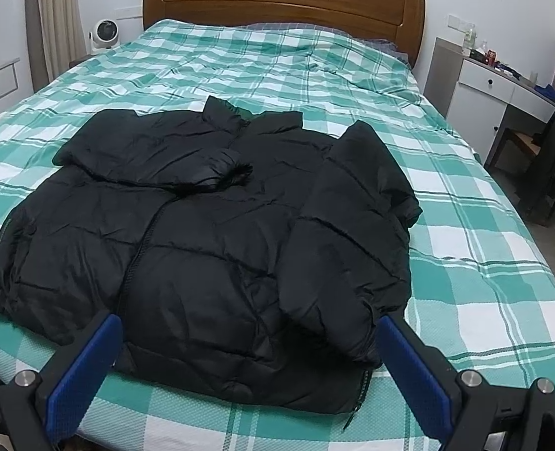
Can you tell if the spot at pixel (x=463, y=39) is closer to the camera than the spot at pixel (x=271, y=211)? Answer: nope
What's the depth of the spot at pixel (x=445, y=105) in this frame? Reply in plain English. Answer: Maybe 1541 mm.
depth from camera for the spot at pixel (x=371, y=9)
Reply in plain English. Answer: Depth: 1480 mm.
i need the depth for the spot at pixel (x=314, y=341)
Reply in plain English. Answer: Around 272 mm.
